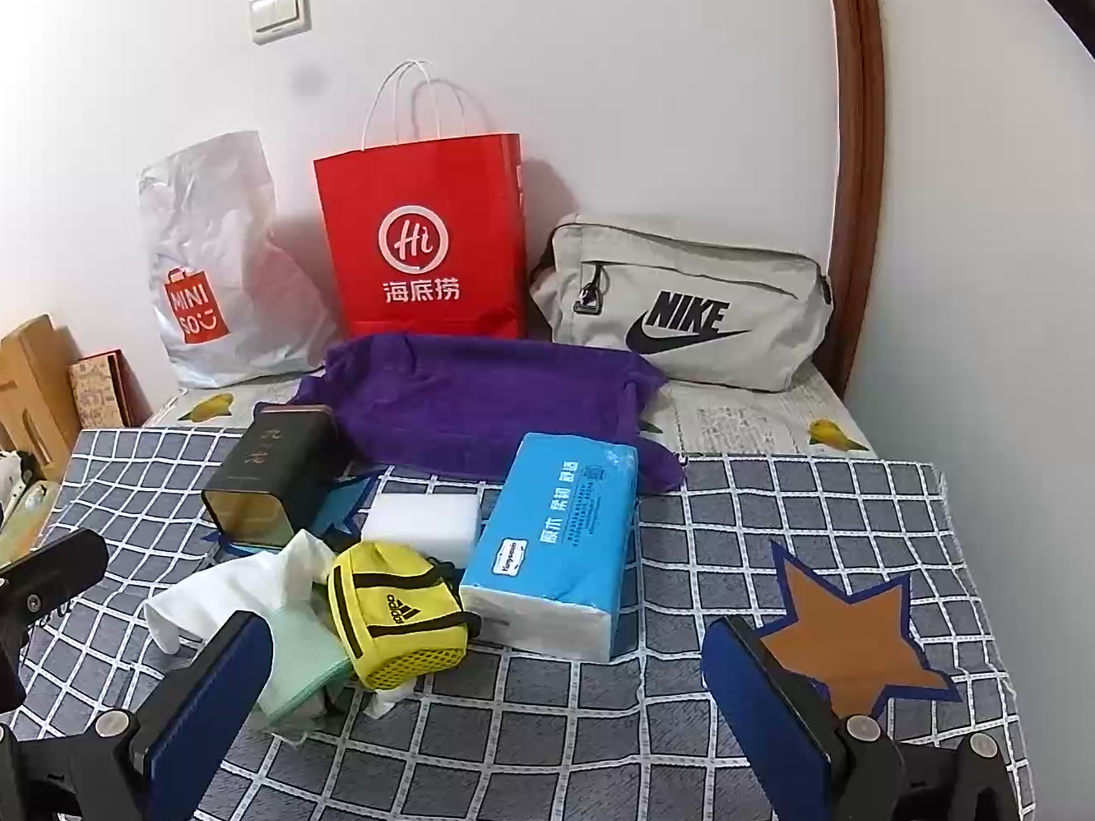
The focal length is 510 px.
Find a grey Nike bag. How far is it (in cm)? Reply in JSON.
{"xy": [712, 313], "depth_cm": 50.4}
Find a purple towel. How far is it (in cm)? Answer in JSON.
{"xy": [433, 403], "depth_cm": 53.3}
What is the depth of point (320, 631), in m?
0.284
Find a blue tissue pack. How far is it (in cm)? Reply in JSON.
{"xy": [543, 577], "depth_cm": 27.5}
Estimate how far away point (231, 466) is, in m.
0.374
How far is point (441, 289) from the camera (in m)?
0.578
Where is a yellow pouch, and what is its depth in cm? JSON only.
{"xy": [401, 625], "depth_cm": 27.0}
